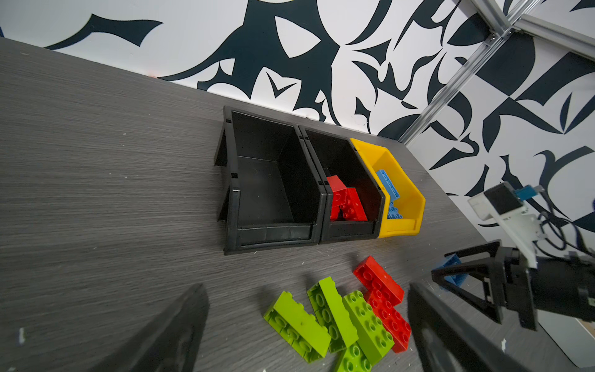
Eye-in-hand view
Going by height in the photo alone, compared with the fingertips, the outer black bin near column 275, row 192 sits higher.
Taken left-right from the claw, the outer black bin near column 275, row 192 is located 4.3 centimetres left.
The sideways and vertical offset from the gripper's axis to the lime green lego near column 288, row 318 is 1.4 centimetres left and 11.7 centimetres down.
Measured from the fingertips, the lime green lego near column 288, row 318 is 13.3 centimetres away.
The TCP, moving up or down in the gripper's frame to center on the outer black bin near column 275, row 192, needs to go 8.6 centimetres down.
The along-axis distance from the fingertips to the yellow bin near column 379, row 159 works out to 38.8 centimetres.
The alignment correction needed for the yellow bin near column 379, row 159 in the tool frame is 17.9 centimetres right and 9.3 centimetres down.
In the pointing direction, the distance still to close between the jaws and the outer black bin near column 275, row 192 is 23.5 centimetres.
